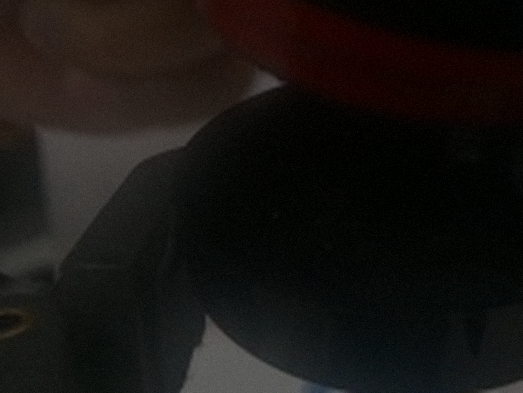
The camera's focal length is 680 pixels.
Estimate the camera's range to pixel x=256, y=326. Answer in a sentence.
The range from the camera to pixel x=256, y=326 is 0.078 m.
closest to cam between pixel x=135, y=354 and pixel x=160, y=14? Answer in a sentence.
Between pixel x=135, y=354 and pixel x=160, y=14, the one more in the foreground is pixel x=135, y=354.
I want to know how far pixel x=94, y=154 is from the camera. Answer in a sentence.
From the lens, pixel x=94, y=154 is about 0.318 m away.
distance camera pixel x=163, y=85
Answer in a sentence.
In this image, the depth of pixel x=163, y=85 is roughly 0.154 m.
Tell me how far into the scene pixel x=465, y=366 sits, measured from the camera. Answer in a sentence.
The camera's distance to pixel x=465, y=366 comes out to 0.072 m.
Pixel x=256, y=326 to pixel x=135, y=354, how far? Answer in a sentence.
A straight line from pixel x=256, y=326 to pixel x=135, y=354 would be 0.014 m long.
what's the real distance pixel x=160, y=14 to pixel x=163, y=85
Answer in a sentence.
Pixel x=160, y=14 and pixel x=163, y=85 sit about 0.019 m from each other.
